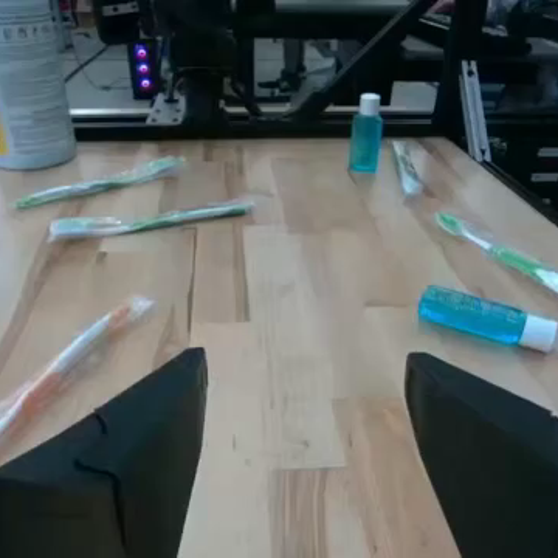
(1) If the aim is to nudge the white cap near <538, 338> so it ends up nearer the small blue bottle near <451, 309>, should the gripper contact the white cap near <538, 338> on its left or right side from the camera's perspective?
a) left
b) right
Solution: b
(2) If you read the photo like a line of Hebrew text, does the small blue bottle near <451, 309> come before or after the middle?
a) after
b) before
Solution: b
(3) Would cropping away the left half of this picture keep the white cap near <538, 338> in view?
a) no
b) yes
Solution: b
